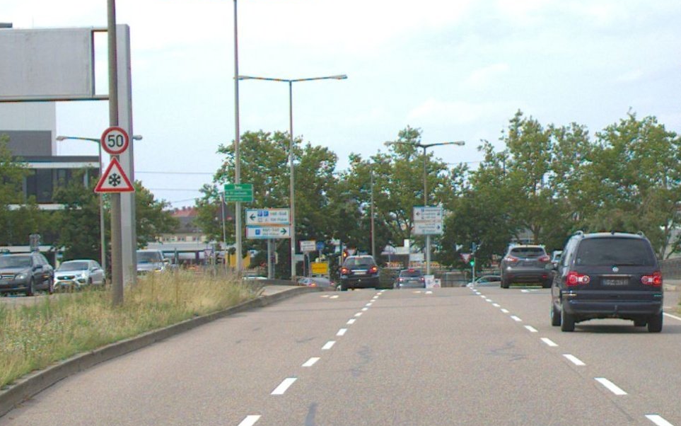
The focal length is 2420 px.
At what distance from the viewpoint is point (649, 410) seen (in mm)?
21772

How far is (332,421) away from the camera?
804 inches

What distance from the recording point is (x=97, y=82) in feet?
200

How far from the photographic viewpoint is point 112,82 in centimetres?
6080

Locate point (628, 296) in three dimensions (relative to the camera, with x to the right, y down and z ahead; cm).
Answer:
(483, 139, 4051)

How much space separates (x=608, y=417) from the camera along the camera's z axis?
69.2 feet

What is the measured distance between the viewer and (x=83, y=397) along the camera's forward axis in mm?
24201

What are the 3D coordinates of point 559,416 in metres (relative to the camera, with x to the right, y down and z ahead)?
(1.92, 1.77, 21.16)

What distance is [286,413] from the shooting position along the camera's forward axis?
21.5 meters

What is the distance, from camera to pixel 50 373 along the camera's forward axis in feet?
83.3

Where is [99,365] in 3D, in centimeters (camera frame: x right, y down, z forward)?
(-290, 183, 2927)

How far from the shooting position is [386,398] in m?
23.5
